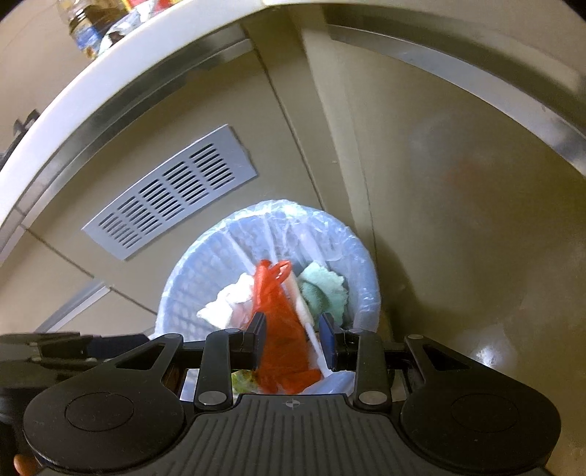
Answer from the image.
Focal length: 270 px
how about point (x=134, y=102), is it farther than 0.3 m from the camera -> No.
